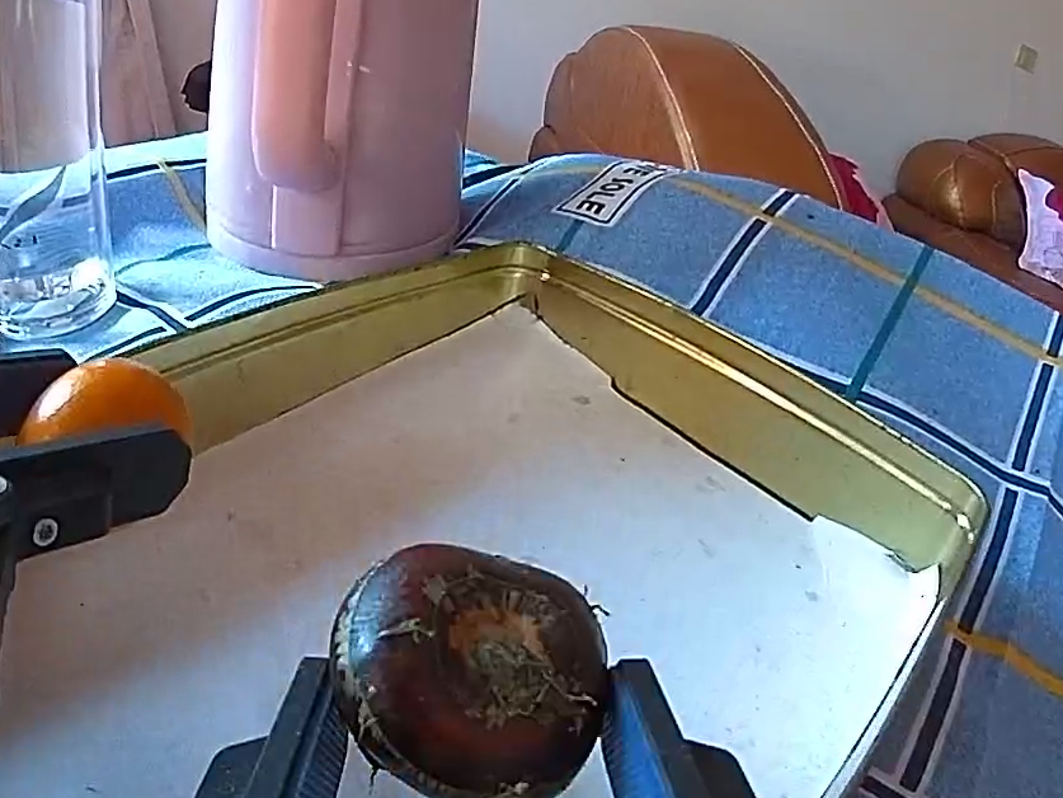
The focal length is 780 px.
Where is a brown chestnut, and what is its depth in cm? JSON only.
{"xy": [470, 691], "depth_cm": 10.0}
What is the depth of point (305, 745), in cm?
9.5
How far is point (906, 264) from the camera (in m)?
0.320
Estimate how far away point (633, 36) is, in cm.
124.3
